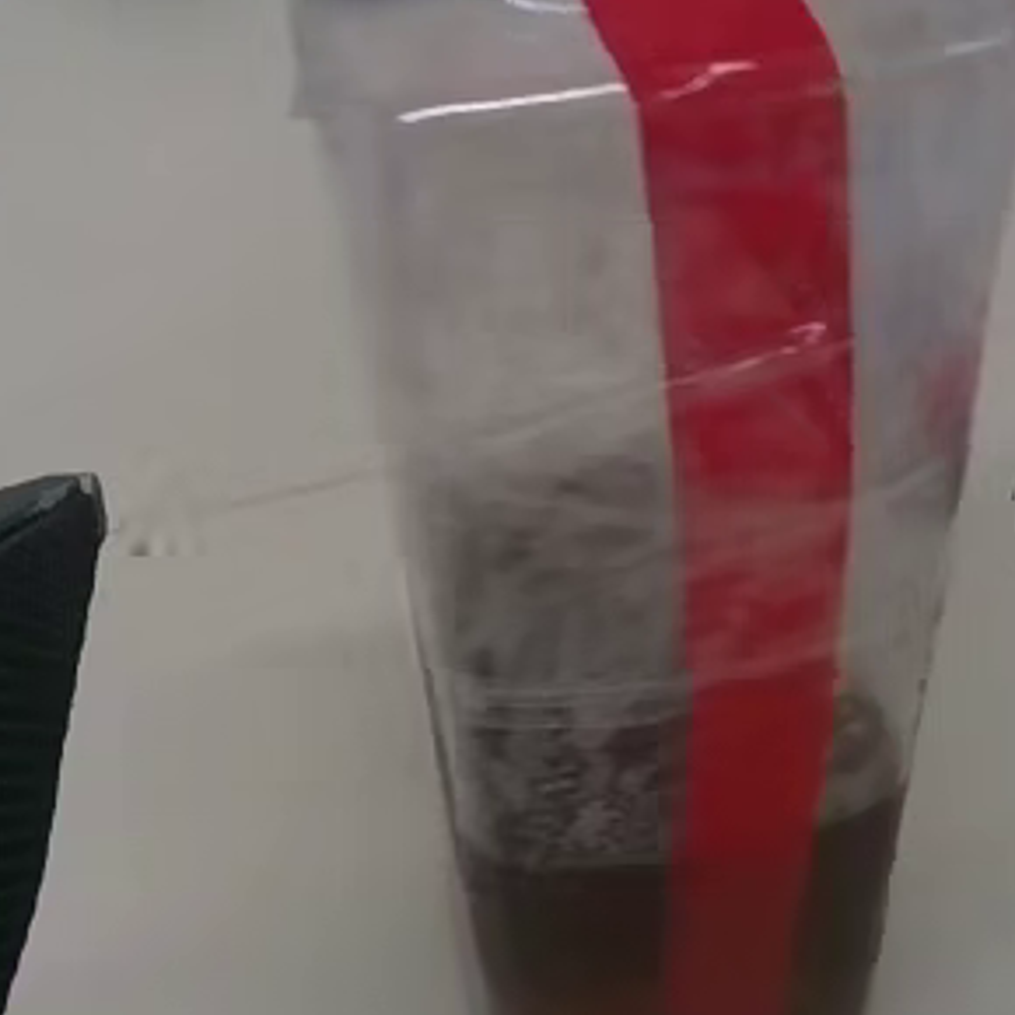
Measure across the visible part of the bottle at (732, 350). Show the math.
Actual size ≈ 4.3 cm
Edge pixels: (372, 356), (980, 346)
Size in the image = √((980 − 372)² + (356 − 346)²) = 608 px
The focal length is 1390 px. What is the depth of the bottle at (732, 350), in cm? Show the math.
Depth = focal length × actual size ÷ size in the image = 1390 × 4.3 ÷ 608 = 9.8 cm
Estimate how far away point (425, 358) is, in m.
0.094
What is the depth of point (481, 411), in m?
0.095
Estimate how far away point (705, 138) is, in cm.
8.4
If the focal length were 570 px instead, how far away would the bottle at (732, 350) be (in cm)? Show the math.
Depth = focal length × actual size ÷ size in the image = 570 × 4.3 ÷ 608 = 4.0 cm
